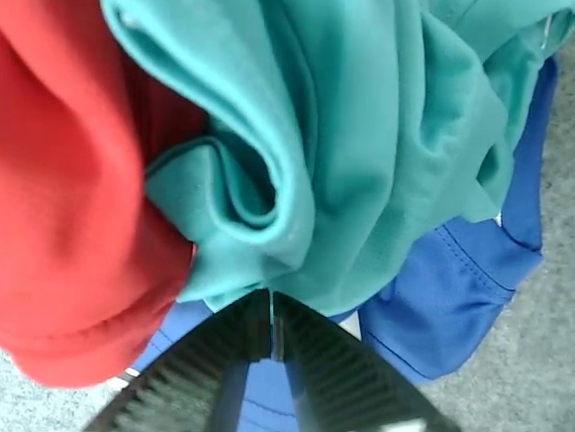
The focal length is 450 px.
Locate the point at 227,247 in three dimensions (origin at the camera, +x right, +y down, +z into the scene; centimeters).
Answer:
(-1.8, 0.9, 13.5)

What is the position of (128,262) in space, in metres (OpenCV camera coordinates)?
(-0.032, 0.009, 0.089)

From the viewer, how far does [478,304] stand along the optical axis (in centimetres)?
20.7

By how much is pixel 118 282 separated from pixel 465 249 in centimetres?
16.3

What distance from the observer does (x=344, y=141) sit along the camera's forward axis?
108mm

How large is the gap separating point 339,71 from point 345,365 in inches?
2.54

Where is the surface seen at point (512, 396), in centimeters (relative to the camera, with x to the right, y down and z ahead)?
(11.1, 8.9, 21.9)

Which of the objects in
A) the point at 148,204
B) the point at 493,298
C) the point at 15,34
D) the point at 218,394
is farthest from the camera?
the point at 493,298

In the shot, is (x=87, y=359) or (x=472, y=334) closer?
(x=87, y=359)

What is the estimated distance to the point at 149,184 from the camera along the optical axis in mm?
110

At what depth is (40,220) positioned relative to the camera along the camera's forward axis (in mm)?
73

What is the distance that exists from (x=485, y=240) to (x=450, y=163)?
0.09 meters

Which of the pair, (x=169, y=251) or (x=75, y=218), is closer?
(x=75, y=218)

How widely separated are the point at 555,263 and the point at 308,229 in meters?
0.16

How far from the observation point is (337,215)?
11.9 centimetres

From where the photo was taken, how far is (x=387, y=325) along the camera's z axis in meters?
0.21

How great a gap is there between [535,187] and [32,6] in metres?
0.20

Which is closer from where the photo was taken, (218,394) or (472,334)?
(218,394)

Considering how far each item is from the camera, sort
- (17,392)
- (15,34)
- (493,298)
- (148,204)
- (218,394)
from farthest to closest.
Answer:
1. (17,392)
2. (493,298)
3. (148,204)
4. (218,394)
5. (15,34)

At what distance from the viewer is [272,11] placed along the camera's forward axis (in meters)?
0.09

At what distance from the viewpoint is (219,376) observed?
0.09m

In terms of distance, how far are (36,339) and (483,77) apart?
0.13 m

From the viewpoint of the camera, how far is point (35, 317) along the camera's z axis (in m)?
0.08
